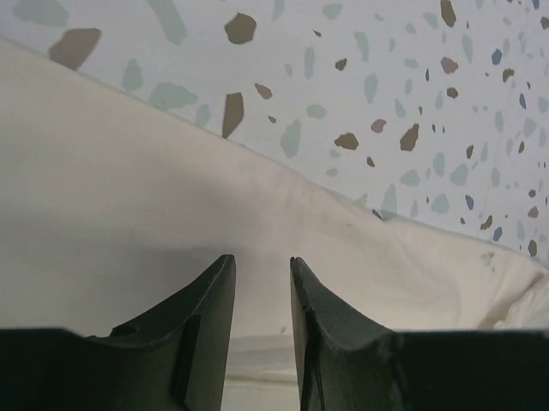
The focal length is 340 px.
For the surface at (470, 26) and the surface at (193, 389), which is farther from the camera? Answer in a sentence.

Comparing the surface at (470, 26) with the surface at (193, 389), the object at greater depth is the surface at (470, 26).

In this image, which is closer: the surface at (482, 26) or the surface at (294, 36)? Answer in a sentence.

Of the surface at (482, 26) and the surface at (294, 36), the one in front from the camera's view is the surface at (294, 36).

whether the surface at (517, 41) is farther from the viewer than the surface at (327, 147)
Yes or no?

yes

